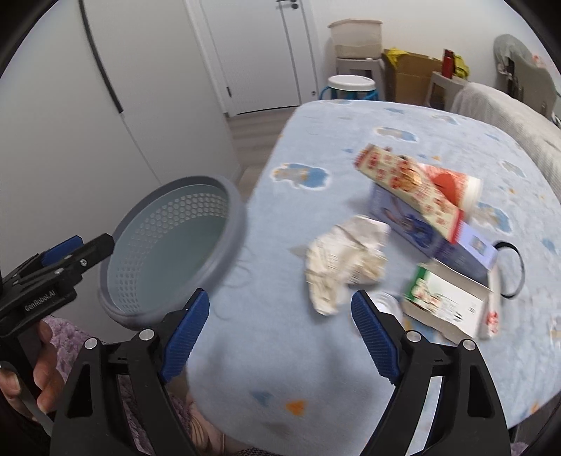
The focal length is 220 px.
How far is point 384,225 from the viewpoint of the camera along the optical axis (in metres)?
0.170

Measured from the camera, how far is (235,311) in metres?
0.193

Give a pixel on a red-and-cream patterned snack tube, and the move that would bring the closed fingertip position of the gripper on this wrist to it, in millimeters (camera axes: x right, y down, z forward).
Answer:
(417, 191), offset (117, -74, 29)

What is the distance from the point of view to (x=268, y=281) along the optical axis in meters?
0.207

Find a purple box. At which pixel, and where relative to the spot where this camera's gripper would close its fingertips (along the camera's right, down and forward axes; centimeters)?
(437,235), offset (14.5, -3.6, 3.3)

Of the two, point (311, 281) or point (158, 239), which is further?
point (158, 239)

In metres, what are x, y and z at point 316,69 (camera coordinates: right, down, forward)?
(0.280, -1.307, 1.313)

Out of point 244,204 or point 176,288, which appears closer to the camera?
point 244,204

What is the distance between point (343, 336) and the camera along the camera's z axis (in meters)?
0.161

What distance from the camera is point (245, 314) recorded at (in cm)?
18.9

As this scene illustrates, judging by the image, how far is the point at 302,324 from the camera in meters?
0.175

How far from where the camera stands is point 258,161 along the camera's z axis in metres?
1.185

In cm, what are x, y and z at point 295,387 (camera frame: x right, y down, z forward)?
(1.1, 12.2, 14.1)

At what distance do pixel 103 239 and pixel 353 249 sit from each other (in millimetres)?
210

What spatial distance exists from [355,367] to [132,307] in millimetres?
313

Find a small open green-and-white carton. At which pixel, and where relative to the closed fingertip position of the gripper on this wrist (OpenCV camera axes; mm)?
[445, 298], offset (135, 16, 4)

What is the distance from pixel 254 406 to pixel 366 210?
23.4 centimetres

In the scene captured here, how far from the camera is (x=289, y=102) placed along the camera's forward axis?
5.321ft

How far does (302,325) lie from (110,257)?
12.82 inches

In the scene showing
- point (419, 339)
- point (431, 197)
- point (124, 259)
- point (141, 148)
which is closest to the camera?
point (419, 339)
